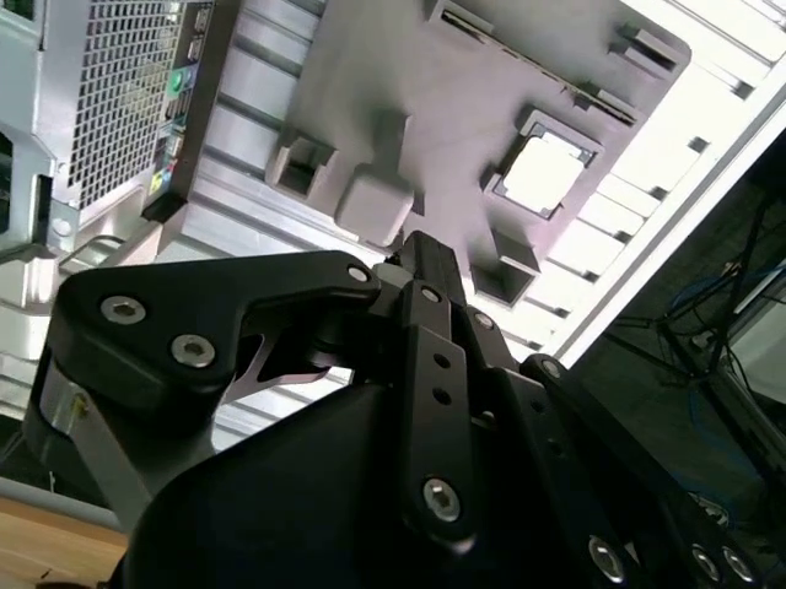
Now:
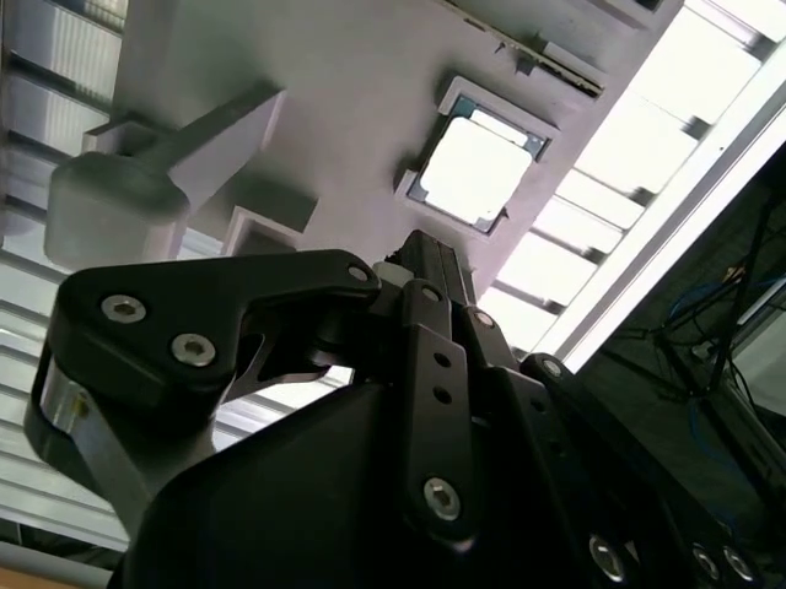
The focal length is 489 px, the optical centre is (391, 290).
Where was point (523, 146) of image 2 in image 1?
[578, 157]
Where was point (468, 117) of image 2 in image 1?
[540, 137]
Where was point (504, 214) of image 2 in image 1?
[560, 205]
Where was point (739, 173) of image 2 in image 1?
[729, 177]
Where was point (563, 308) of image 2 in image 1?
[596, 277]
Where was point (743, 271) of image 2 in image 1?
[739, 266]
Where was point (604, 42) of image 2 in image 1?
[635, 87]
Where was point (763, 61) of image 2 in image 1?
[744, 99]
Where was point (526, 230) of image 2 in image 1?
[573, 217]
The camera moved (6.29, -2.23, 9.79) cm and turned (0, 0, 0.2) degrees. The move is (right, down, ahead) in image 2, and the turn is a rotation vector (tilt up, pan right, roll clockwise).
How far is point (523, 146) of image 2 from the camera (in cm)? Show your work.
In image 1: (578, 157)
Lens distortion: small
Corrected for the turn = (578, 157) rotated by (0, 0, -0.2) degrees = (578, 156)
Disparity in x = 578 - 523 = 55 px
Pixels from centre = 578 - 391 = 187 px
Depth = (focal length · move right - pixels from centre · move ahead) / disparity = (489 · 6.29 - 187 · 9.79) / 55 = (3075.81 - 1830.73) / 55 = 1245.08 / 55 = 22.6 cm
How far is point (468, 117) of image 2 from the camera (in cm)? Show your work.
In image 1: (540, 137)
Lens distortion: small
Corrected for the turn = (540, 137) rotated by (0, 0, -0.2) degrees = (539, 136)
Disparity in x = 539 - 468 = 71 px
Pixels from centre = 539 - 391 = 148 px
Depth = (focal length · move right - pixels from centre · move ahead) / disparity = (489 · 6.29 - 148 · 9.79) / 71 = (3075.81 - 1448.92) / 71 = 1626.89 / 71 = 22.9 cm
